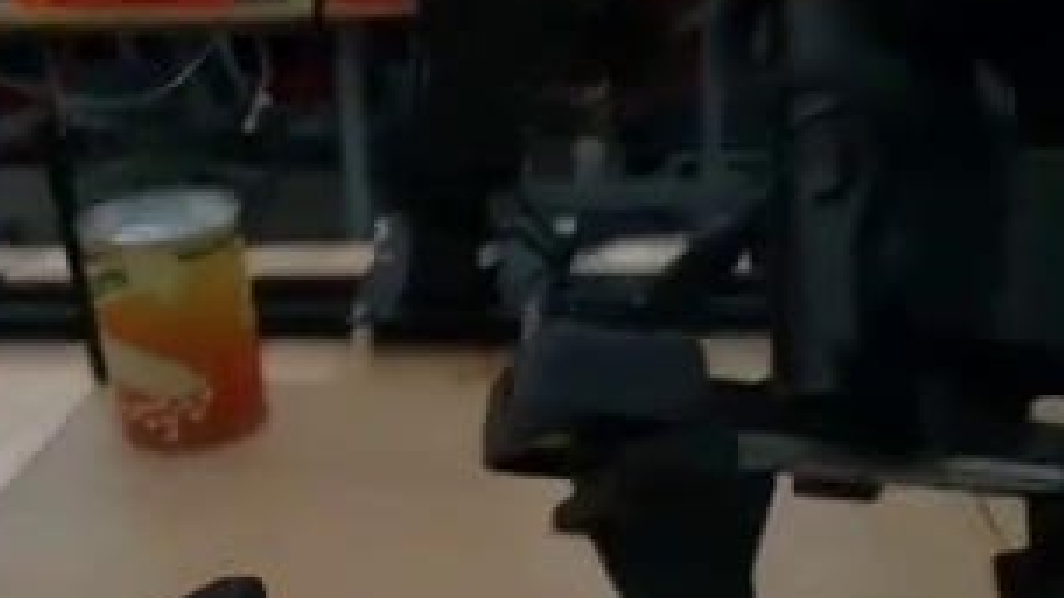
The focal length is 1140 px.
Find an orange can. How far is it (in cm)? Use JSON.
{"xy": [162, 239], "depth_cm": 45.0}
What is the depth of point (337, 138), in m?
3.36
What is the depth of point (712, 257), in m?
0.70
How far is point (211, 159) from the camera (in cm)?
345.3
